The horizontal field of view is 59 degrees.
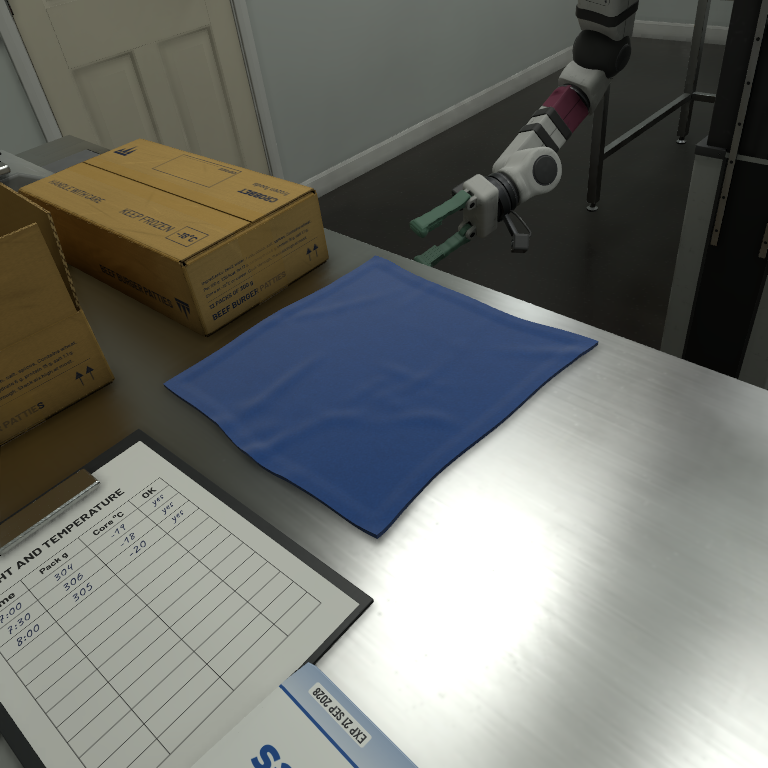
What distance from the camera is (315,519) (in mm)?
576

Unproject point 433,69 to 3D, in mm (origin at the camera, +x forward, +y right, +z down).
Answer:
(3458, 250, -1588)

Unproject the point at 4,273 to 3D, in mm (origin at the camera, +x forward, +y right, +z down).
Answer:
(621, -344, -100)

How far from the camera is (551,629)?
476 mm

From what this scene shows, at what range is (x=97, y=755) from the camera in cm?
44.2

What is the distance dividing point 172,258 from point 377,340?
24.0 cm

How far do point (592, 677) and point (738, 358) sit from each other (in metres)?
0.999

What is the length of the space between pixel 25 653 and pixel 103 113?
7.537ft

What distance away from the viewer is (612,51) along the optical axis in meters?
1.044

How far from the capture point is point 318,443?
2.099ft

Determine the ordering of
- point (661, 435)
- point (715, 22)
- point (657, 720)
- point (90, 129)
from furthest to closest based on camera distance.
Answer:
point (715, 22) > point (90, 129) > point (661, 435) > point (657, 720)

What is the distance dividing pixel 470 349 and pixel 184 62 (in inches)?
89.69

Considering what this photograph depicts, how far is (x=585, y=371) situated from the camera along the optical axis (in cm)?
68.0

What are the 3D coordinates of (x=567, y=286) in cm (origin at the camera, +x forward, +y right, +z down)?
(240.5, 64.5, -34.3)

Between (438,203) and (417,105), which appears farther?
(417,105)

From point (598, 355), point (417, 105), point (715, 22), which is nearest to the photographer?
point (598, 355)

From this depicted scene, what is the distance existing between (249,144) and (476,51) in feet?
5.021

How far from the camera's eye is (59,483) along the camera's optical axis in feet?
2.094

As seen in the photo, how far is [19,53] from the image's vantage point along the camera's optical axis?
2.103 m

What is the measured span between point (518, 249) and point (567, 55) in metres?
3.858

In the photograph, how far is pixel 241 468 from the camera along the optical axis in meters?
0.632

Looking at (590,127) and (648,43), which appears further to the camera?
(648,43)

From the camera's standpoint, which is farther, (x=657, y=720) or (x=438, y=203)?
(x=438, y=203)
